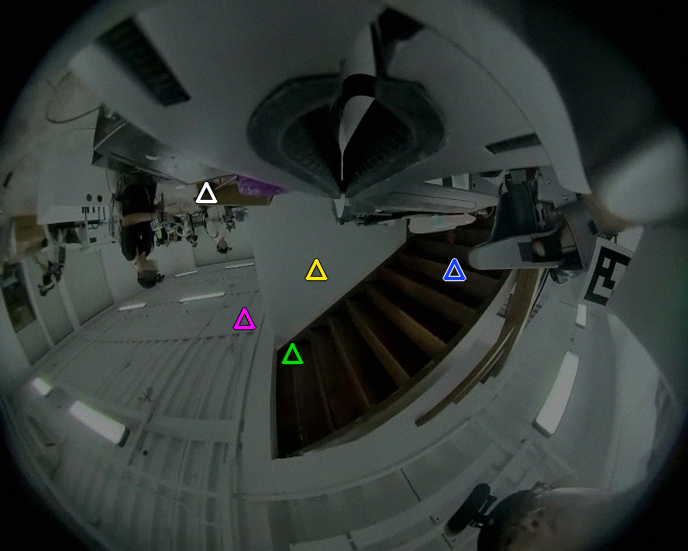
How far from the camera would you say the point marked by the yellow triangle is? 181.1 cm
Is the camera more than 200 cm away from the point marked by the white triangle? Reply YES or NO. NO
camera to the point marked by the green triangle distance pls 166.4 cm
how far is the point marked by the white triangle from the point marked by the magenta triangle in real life 251.5 cm
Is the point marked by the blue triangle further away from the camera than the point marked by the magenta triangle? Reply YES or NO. NO
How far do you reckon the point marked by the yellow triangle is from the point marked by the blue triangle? 136.3 cm
